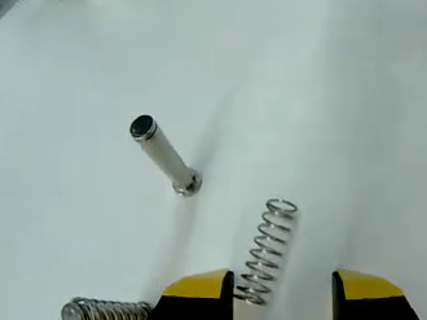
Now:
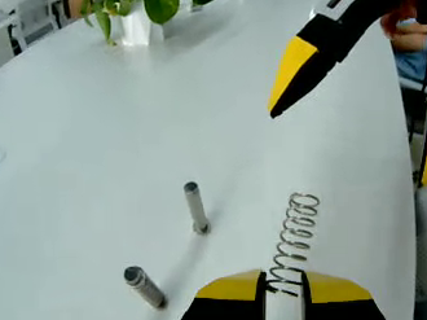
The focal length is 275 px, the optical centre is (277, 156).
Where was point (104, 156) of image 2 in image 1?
[55, 114]
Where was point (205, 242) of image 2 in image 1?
[195, 203]
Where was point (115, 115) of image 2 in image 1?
[68, 60]
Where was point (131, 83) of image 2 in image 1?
[85, 18]
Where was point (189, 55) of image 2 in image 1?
out of view
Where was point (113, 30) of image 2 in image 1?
out of view
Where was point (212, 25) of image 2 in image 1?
out of view
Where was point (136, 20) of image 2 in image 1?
out of view
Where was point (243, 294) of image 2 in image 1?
on the gripper
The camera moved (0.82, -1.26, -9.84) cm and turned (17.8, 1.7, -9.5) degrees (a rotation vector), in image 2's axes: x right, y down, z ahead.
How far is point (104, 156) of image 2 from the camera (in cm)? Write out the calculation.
Match in image 1: (55, 114)
Lens distortion: too large to triangulate
Estimated depth: about 29.0 cm
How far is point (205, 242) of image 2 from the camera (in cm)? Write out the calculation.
Match in image 1: (195, 203)
Lens distortion: too large to triangulate
Estimated depth: about 22.6 cm
